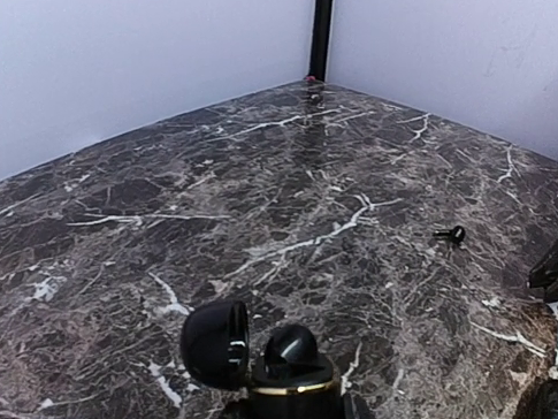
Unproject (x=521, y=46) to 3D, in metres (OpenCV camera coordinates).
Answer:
(0.458, -0.308, 0.605)

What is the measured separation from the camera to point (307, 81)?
0.845 metres

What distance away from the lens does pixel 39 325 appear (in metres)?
0.256

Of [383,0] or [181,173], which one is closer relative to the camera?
[181,173]

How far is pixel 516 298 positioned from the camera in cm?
30.3

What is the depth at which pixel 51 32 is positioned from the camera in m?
0.434

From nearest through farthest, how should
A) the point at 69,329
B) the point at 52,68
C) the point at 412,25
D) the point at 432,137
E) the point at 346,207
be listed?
the point at 69,329 → the point at 346,207 → the point at 52,68 → the point at 432,137 → the point at 412,25

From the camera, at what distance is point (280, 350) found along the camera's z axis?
0.084 m

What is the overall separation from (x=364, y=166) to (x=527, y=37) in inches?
17.77

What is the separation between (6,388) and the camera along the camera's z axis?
0.205 meters

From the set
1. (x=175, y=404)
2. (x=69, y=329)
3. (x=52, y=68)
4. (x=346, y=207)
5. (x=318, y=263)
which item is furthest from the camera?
(x=52, y=68)

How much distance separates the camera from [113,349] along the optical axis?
248 millimetres

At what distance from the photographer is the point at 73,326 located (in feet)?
0.852

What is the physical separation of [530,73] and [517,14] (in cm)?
11.6

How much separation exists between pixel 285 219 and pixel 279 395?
32.1 centimetres

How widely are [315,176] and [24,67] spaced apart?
16.21 inches

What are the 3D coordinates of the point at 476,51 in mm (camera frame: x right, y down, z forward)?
(390, -313, 669)

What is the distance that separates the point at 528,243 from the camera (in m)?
0.373

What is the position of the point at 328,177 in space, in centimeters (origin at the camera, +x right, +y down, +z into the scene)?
(5.9, -3.8, 46.9)

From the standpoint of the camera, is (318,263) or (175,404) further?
(318,263)

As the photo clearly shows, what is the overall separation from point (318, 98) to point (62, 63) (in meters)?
0.464

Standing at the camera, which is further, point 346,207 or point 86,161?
point 86,161

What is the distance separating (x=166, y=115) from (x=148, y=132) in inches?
3.68
